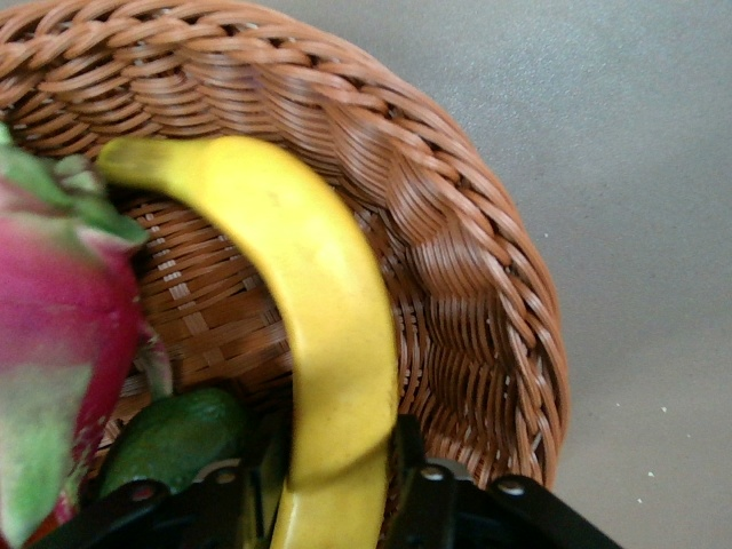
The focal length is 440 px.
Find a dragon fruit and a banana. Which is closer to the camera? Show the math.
Dragon fruit: pixel (58, 319), depth ≈ 10.9 cm
Banana: pixel (325, 331), depth ≈ 13.7 cm
Compare the depths: 10.9 < 13.7
Answer: dragon fruit
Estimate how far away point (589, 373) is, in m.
0.19
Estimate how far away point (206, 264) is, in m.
0.17
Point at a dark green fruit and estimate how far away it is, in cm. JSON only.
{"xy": [177, 442], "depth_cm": 13.9}
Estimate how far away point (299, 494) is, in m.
0.14
